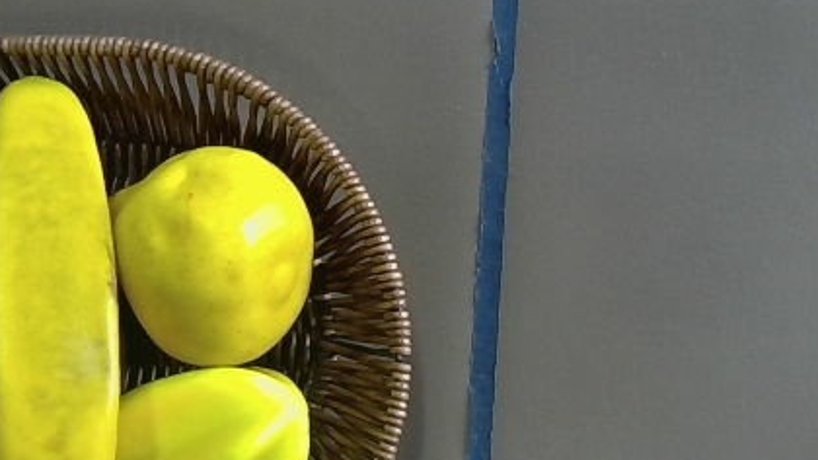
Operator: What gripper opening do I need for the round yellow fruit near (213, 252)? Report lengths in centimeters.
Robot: 6.6
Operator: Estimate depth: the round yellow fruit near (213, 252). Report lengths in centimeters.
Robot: 29.0
